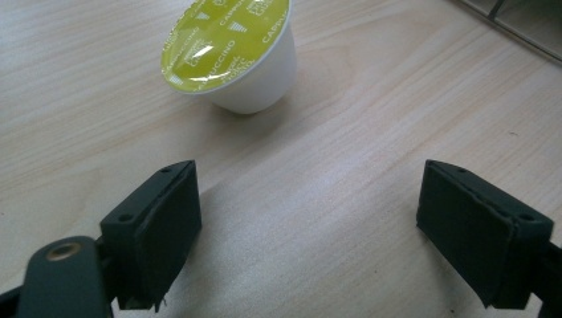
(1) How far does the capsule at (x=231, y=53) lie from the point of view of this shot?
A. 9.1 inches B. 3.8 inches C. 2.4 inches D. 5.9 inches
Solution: B. 3.8 inches
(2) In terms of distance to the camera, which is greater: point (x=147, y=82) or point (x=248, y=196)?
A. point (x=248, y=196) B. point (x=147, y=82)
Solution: B. point (x=147, y=82)
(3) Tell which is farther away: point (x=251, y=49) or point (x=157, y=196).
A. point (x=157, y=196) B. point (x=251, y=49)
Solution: B. point (x=251, y=49)
